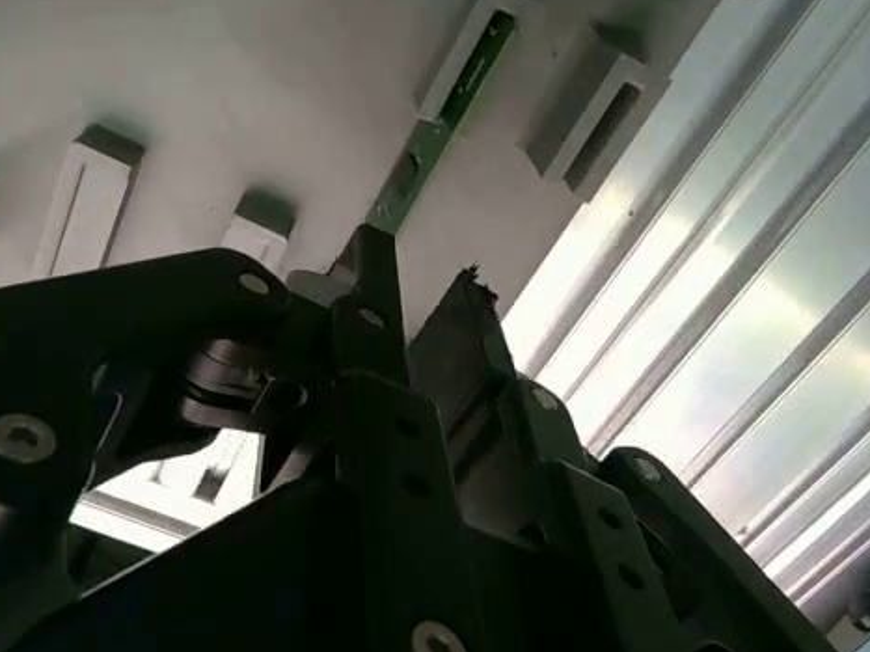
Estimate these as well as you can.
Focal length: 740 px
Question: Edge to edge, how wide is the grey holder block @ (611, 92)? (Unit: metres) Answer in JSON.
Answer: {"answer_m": 0.022}

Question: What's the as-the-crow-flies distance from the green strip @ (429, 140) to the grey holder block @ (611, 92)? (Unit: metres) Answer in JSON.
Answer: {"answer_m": 0.047}

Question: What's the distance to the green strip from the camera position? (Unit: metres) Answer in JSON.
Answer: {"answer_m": 0.195}

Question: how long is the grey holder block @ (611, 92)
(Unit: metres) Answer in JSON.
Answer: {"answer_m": 0.034}

